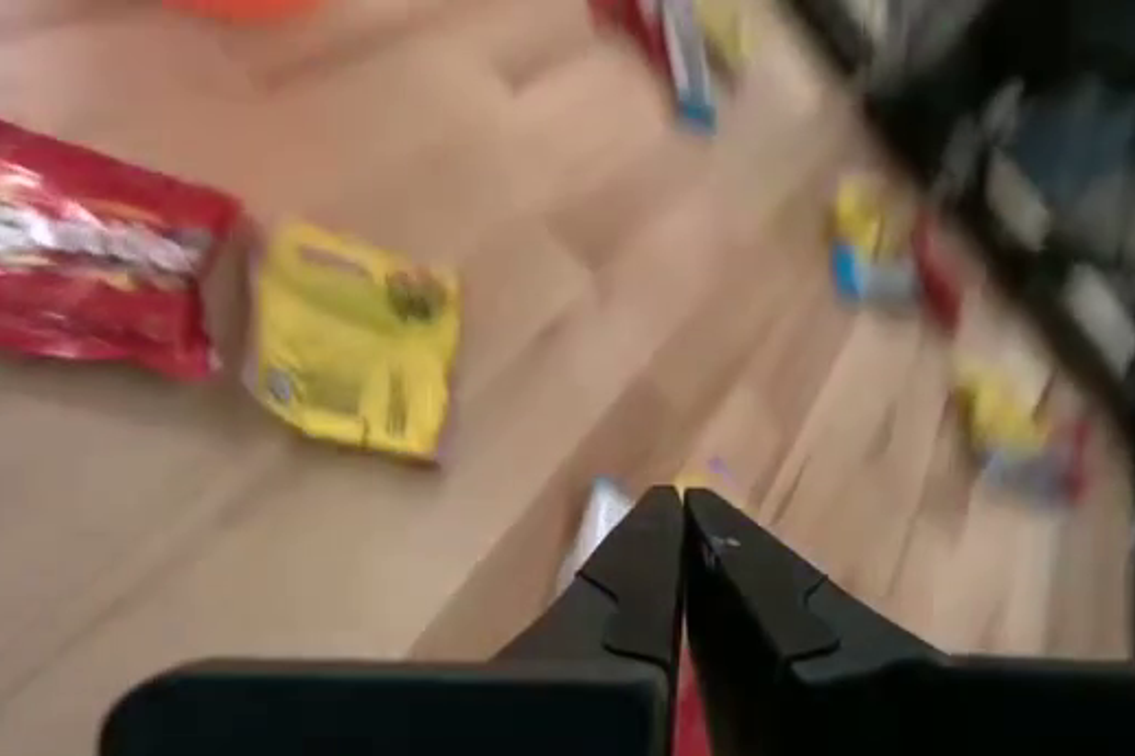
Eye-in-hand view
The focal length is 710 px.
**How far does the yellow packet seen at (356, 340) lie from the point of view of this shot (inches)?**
9.5in from the camera.

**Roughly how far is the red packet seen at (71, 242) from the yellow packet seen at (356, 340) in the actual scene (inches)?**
Close to 3.2in.

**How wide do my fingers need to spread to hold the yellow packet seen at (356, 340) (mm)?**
roughly 67mm

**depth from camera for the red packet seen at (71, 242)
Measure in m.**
0.199m.

